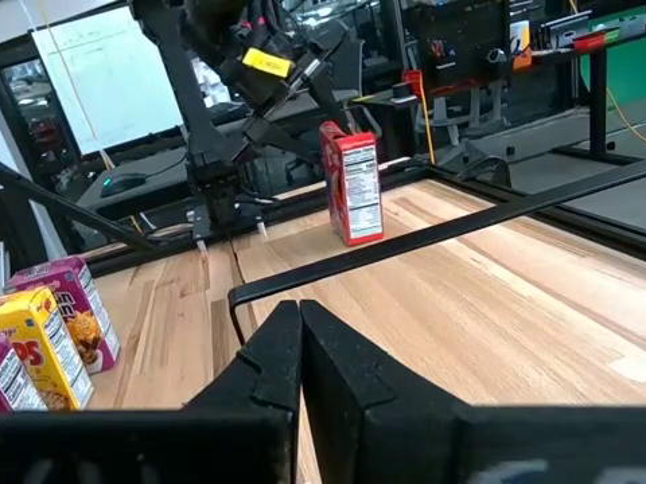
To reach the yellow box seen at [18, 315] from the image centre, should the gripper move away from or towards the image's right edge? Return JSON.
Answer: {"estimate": "away from"}
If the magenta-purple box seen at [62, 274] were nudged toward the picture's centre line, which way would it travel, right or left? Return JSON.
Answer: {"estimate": "right"}
